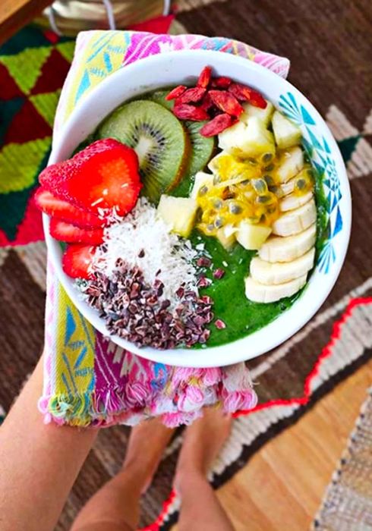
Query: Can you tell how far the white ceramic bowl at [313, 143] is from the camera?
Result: About 50.1 centimetres
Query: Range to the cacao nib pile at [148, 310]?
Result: About 49.9 centimetres
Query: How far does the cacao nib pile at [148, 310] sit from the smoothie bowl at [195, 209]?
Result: About 5.5 centimetres
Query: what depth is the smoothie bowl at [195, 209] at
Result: About 50.0 centimetres
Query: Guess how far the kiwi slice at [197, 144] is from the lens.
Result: About 50.9 centimetres
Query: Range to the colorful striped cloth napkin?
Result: About 54.4 centimetres
